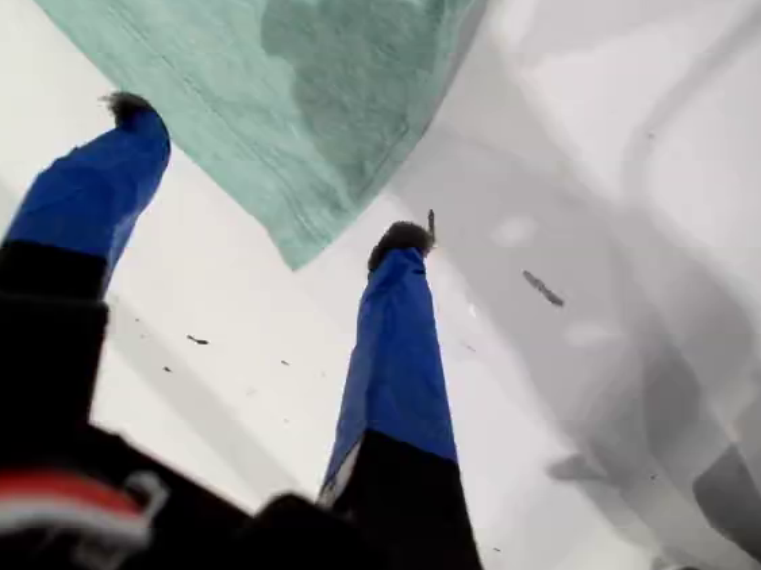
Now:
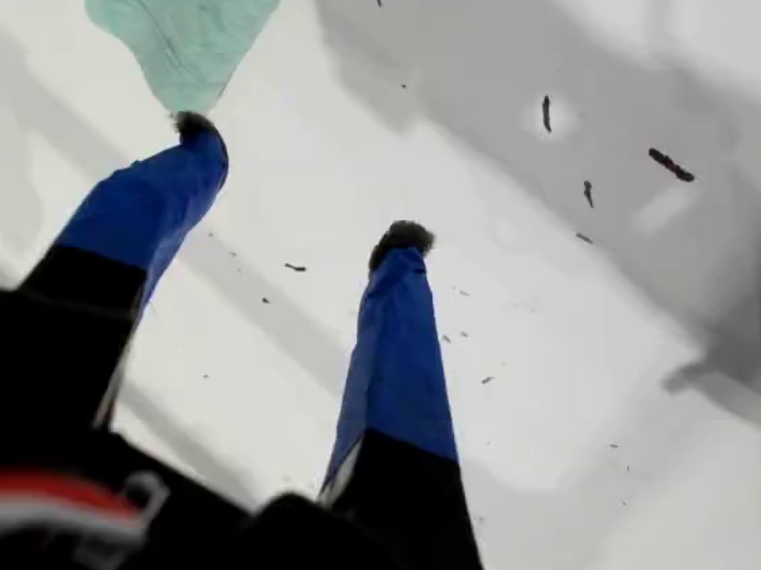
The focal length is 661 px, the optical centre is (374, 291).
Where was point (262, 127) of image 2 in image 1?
[166, 208]
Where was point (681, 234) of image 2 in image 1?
[556, 356]
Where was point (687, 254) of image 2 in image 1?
[562, 375]
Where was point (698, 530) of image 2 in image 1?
out of view
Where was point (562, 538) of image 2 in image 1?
out of view
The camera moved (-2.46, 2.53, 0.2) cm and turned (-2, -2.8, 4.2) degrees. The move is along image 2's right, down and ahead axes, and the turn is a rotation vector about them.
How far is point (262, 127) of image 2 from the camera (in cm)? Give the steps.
Match in image 1: (166, 208)
Lens distortion: small
With the camera's turn undone = (166, 208) rotated by (2, 2.8, -4.2) degrees = (194, 200)
Parallax in y = 200 - 127 = 73 px
Pixels from centre = 200 - 291 = -91 px
Depth = (focal length * move down - pixels from centre * move ahead) / parallax = (661 * 2.53 - (-91) * 0.2) / 73 = (1672.33 - (-18.2)) / 73 = 1690.53 / 73 = 23.2 cm
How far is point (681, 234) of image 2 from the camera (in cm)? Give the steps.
Match in image 1: (556, 356)
Lens distortion: small
With the camera's turn undone = (556, 356) rotated by (2, 2.8, -4.2) degrees = (594, 319)
Parallax in x = 594 - 681 = -87 px
Pixels from centre = 594 - 374 = 220 px
Depth = (focal length * move right - pixels from centre * move ahead) / parallax = (661 * (-2.46) - 220 * 0.2) / (-87) = (-1626.06 - 44) / (-87) = -1670.06 / (-87) = 19.2 cm
